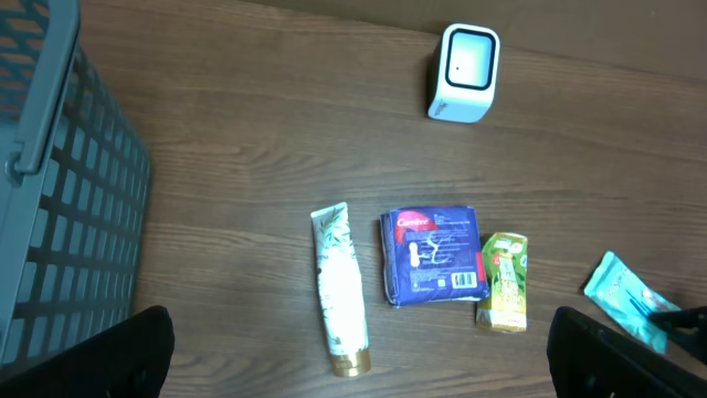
The lateral shift required before the jaws line up with the basket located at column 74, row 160 is 0.222 metres left.
The along-axis distance from the fingertips to the basket works out to 0.194 metres.
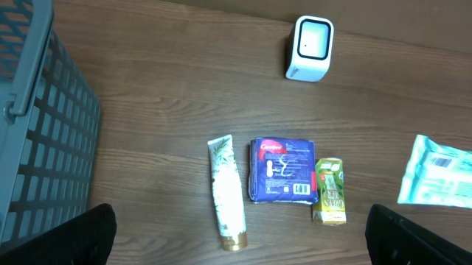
The lateral shift required before the jaws line up with the tissue pack located at column 282, row 175 is 0.086 metres right.
The along-axis distance from the fingertips to the tissue pack located at column 282, row 175 works out to 0.305 metres.
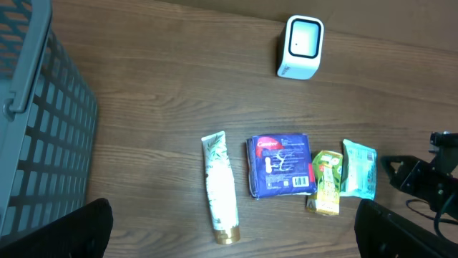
The lateral shift required before the jaws line up with the basket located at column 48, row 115 is 0.224 metres left.
The along-axis distance from the fingertips to the basket works out to 0.190 metres.
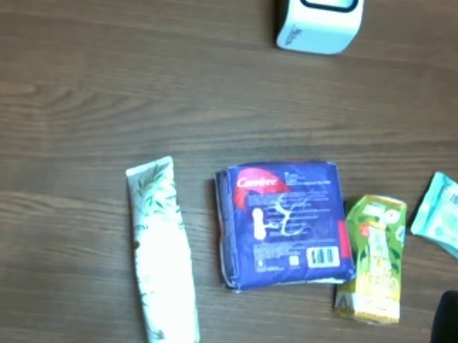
The lateral shift required before the jaws line up with the tissue pack located at column 283, row 246 is 0.099 metres right.
The along-axis distance from the fingertips to the tissue pack located at column 283, row 246 works out to 0.299 metres.
